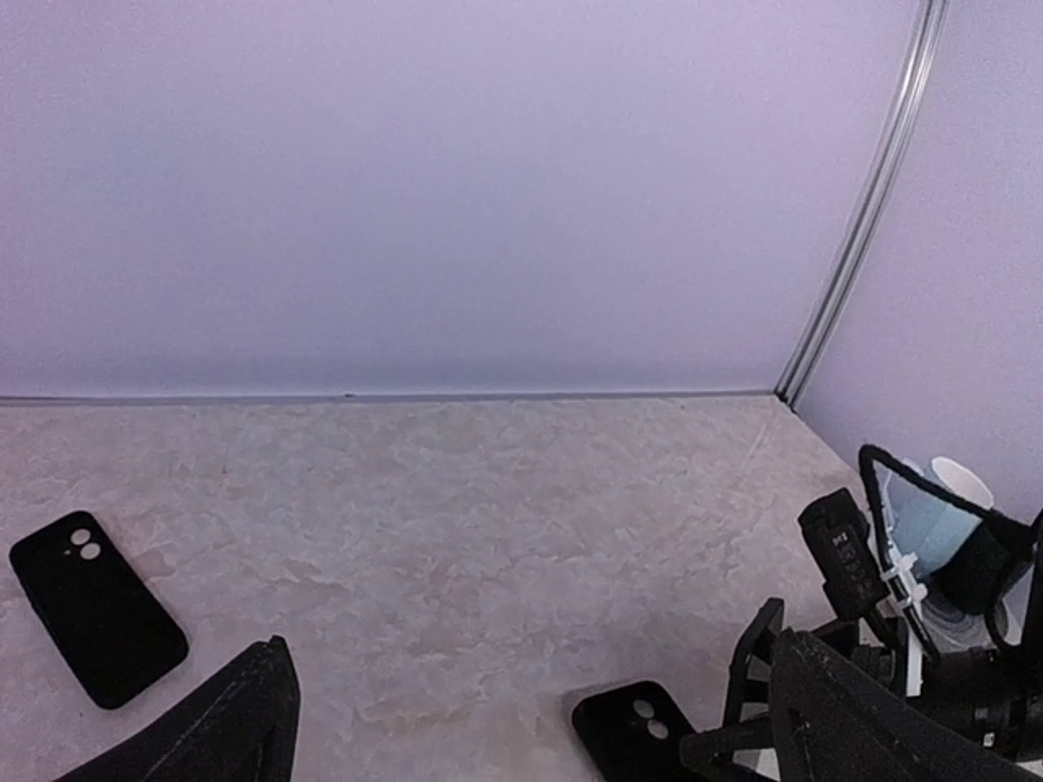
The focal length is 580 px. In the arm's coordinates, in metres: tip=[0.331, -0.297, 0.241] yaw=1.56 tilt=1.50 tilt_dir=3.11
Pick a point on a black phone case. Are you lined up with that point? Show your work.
Black phone case: pixel (610, 724)
Going straight down, the gripper lands: below the picture
Gap right in the picture ≈ 0.112 m
Gap up in the picture ≈ 0.113 m
Picture right, in the arm's axes = (cos(yaw), sin(yaw)) = (cos(1.56), sin(1.56)) = (0.011, 1.000)
Picture up, in the arm's axes = (-sin(yaw), cos(yaw)) = (-1.000, 0.011)
Move = gap right × picture right + gap up × picture up = 0.112 × (0.011, 1.000) + 0.113 × (-1.000, 0.011) = (-0.112, 0.113) m
New position = tip + move = (0.331, -0.297) + (-0.112, 0.113) = (0.219, -0.184) m
Distance to move = √((-0.112)² + 0.113²) = 0.159 m
Lined up (within 0.02 m)? 0.159 ≥ 0.02, so no
